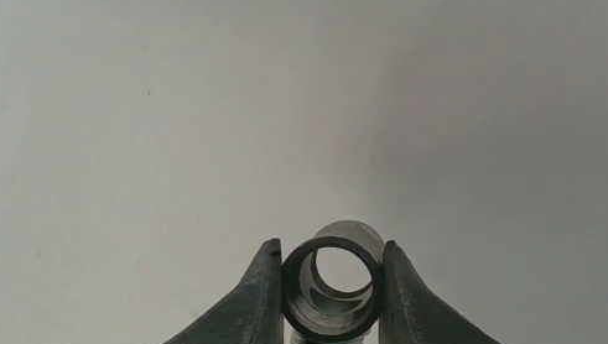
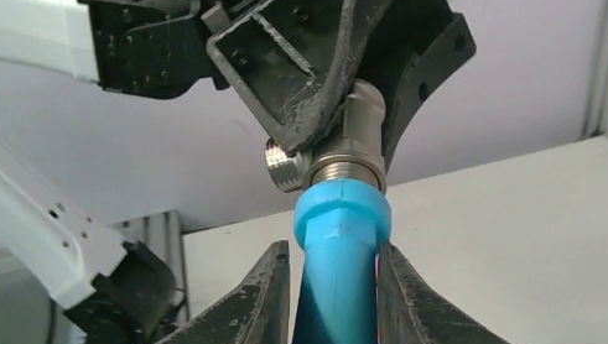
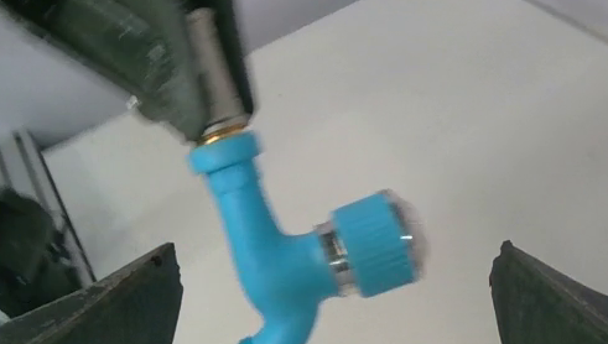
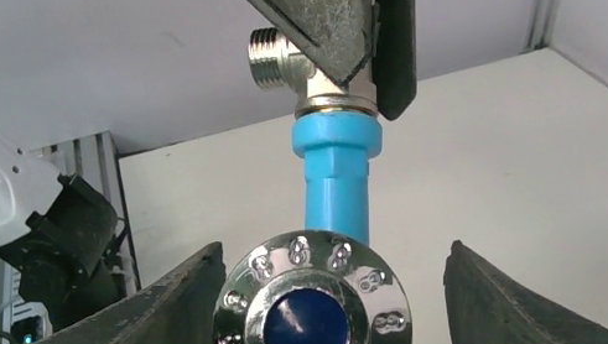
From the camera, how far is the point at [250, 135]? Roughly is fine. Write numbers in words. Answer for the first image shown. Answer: Twenty-two centimetres
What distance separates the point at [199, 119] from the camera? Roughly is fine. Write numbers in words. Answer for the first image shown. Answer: Twenty-three centimetres
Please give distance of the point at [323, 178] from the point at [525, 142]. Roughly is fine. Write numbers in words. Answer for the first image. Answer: Eight centimetres
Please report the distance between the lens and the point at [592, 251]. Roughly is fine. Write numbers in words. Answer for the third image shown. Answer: Fifty-one centimetres
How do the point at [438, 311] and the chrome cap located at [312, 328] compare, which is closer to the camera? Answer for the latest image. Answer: The chrome cap located at [312, 328]
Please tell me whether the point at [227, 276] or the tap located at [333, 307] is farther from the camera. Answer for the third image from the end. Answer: The point at [227, 276]
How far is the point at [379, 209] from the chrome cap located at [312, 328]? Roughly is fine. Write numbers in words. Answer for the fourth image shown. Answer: Fifty-three centimetres
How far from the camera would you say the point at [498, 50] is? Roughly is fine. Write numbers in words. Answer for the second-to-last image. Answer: Seventy-four centimetres
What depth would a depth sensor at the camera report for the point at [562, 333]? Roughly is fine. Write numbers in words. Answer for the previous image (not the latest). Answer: Ten centimetres
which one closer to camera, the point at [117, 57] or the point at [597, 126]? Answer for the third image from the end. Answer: The point at [117, 57]
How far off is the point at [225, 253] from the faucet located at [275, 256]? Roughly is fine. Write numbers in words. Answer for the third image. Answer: Thirty-nine centimetres
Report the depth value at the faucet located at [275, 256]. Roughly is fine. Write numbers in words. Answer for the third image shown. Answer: Twenty centimetres
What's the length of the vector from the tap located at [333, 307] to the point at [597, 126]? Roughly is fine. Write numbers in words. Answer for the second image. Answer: Ninety-four centimetres
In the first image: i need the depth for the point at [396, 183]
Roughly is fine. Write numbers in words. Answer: Twenty centimetres
